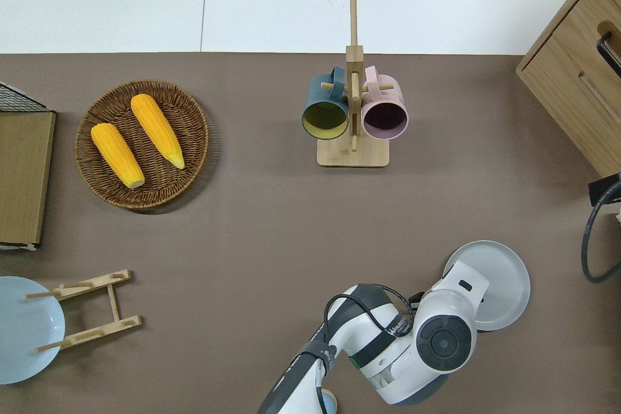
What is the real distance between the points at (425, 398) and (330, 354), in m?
0.15
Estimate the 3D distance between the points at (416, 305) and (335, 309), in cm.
23.4
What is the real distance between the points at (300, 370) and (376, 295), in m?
0.15
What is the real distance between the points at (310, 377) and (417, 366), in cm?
13.8
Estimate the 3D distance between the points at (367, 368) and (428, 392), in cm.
8.7
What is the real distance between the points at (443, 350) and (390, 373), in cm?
8.8
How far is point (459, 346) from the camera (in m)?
0.50
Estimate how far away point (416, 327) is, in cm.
51.7
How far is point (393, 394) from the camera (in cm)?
54.3
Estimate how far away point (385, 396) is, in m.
0.55
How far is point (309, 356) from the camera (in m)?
0.48
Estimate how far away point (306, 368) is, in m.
0.47
